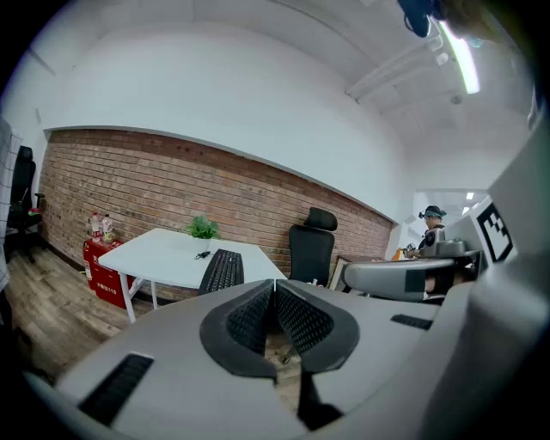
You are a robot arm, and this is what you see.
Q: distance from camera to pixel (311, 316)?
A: 2.4 in
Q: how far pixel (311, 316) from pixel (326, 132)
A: 56.1 in
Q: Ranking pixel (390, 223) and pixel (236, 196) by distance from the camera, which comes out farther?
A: pixel (390, 223)
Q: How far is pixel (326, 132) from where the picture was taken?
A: 42.2 in
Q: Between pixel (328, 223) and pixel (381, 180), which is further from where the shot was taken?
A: pixel (381, 180)
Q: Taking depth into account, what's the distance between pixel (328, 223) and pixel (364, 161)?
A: 38.0 in
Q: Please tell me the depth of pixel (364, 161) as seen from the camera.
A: 50.8 in
